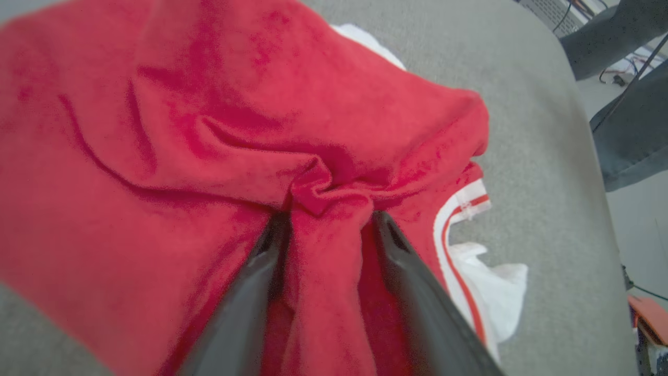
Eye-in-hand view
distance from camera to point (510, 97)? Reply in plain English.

The depth is 8.1 in.

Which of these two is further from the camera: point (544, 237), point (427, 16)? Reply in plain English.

It would be point (427, 16).

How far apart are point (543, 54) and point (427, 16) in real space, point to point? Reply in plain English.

About 5.0 in, straight-line.

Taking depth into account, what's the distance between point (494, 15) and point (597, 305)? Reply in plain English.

10.8 in

